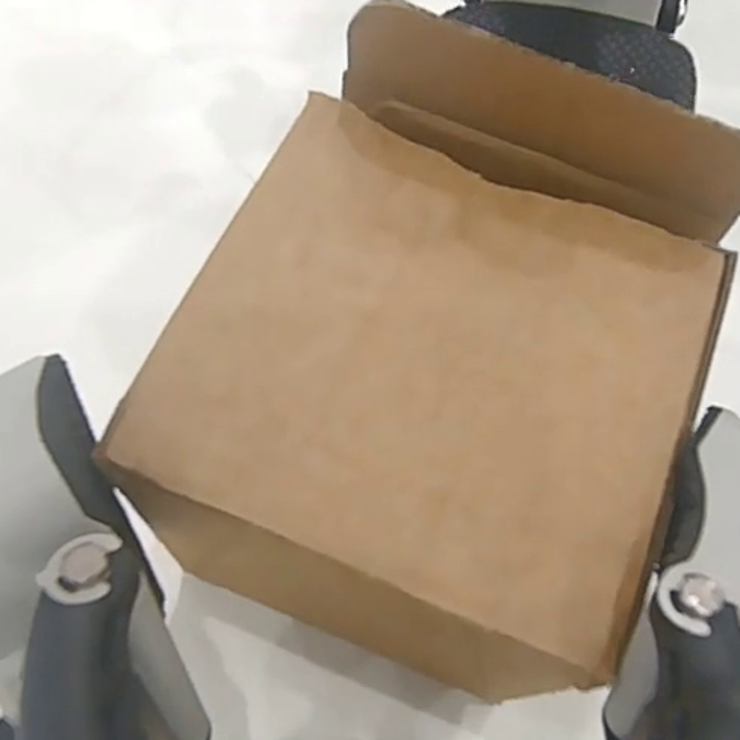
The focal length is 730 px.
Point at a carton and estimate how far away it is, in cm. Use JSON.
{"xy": [433, 413], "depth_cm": 10.5}
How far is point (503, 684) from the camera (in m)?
0.134
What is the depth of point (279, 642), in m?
0.165
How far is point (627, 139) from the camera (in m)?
0.117
